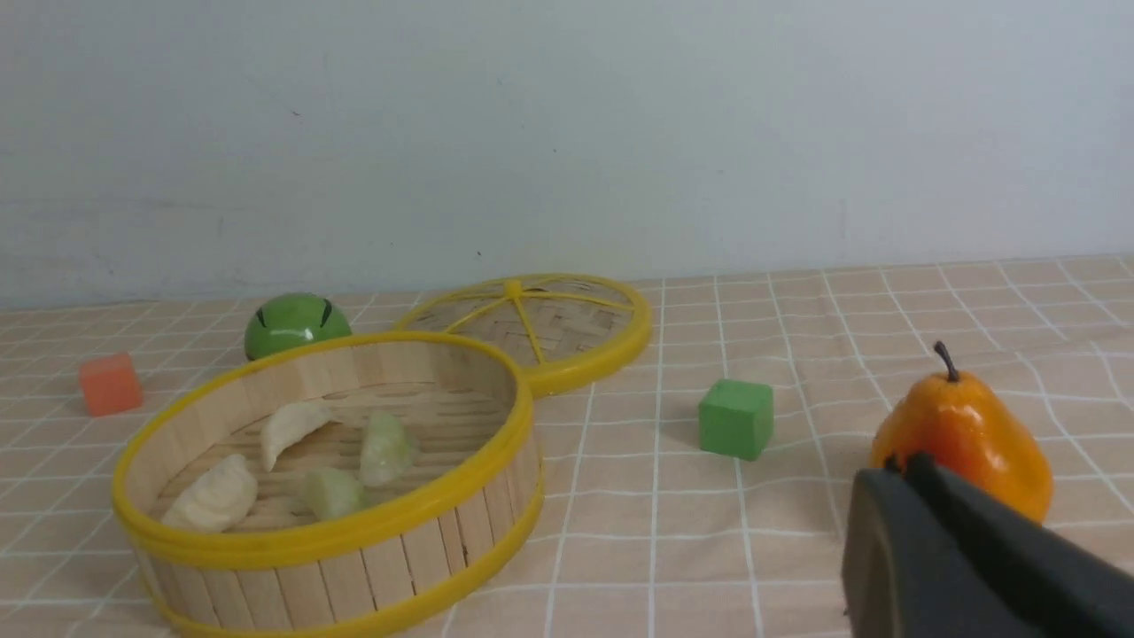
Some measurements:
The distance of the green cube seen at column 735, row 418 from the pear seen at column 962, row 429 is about 5.5 inches.
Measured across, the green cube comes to 1.9 inches.
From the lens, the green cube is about 18.7 inches away.
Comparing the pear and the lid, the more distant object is the lid.
